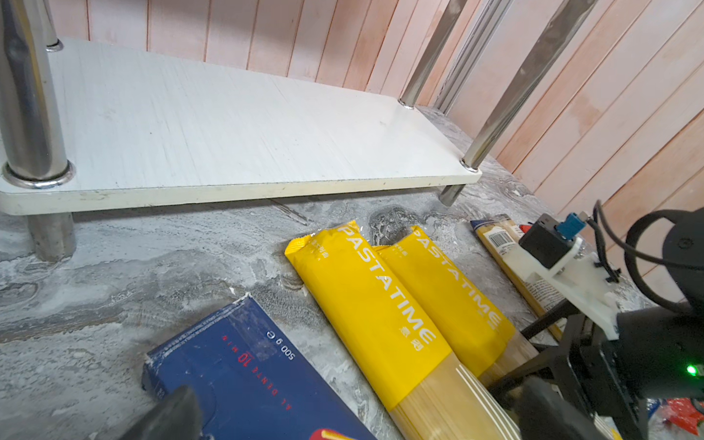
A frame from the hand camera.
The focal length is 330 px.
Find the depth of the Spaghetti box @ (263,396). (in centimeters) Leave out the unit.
18.4

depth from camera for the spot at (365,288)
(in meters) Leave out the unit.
0.284

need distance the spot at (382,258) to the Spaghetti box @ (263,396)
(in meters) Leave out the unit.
0.168

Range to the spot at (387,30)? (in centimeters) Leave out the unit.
67.0

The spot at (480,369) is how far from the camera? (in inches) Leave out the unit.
11.4

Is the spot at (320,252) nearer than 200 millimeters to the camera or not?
nope

